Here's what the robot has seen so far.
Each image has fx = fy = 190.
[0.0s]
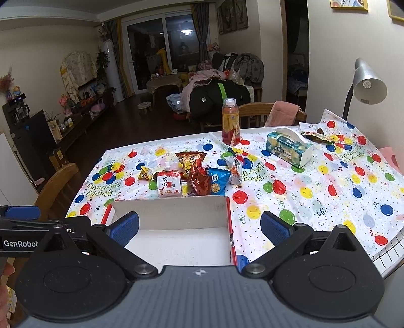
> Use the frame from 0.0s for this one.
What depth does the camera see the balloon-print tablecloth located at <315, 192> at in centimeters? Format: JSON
{"value_cm": 49}
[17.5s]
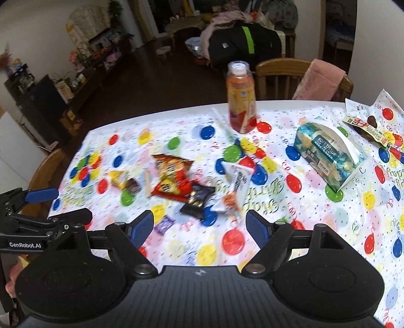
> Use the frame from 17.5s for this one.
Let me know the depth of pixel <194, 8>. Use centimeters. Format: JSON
{"value_cm": 329}
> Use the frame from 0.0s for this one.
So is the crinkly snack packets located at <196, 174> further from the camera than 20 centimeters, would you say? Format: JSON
{"value": true}
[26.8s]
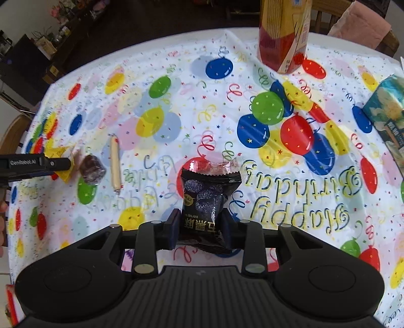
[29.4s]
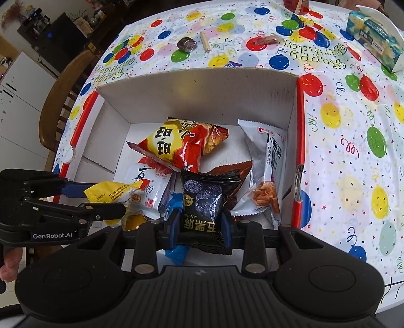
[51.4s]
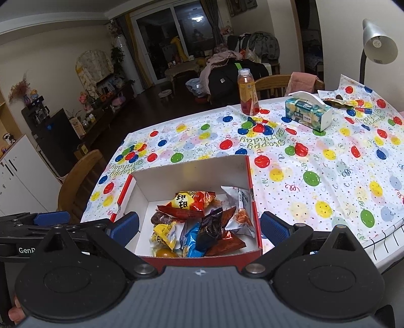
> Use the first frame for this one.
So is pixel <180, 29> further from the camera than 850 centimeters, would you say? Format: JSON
{"value": false}
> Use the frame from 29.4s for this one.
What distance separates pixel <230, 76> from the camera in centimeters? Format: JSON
{"value_cm": 18}
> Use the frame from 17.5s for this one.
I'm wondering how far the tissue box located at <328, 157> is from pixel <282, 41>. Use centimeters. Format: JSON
{"value_cm": 168}
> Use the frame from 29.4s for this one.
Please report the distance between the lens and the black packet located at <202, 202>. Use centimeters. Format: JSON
{"value_cm": 14}
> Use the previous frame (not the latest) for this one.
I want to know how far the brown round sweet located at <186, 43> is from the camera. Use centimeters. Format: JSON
{"value_cm": 34}
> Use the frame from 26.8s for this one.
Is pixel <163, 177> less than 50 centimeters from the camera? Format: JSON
{"value": true}
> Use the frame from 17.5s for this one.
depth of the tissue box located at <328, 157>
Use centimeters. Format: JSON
{"value_cm": 32}
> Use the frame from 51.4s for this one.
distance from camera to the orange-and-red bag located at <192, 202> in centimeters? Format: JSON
{"value_cm": 37}
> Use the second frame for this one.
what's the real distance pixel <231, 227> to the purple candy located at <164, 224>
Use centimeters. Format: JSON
{"value_cm": 14}
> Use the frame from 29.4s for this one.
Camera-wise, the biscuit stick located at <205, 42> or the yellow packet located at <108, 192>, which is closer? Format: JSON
{"value": "yellow packet"}
